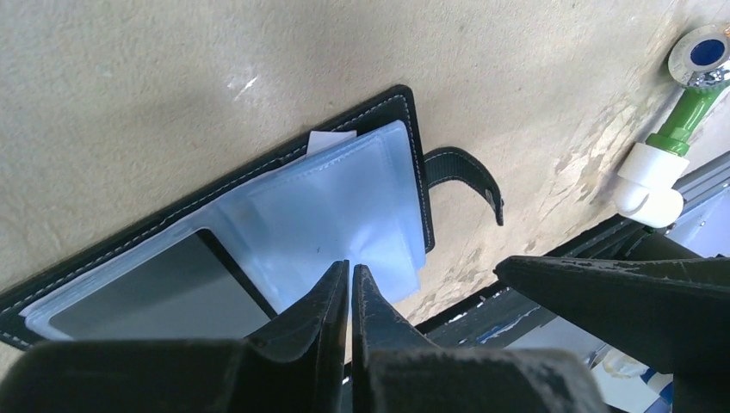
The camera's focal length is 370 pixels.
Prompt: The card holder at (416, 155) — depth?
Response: 15.8 cm.

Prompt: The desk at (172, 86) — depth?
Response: 10.4 cm.

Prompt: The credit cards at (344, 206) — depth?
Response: 14.7 cm.

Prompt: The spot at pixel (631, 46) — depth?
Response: 21.5 cm.

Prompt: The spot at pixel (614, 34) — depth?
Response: 20.1 cm.

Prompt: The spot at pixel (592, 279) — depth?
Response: 11.6 cm.

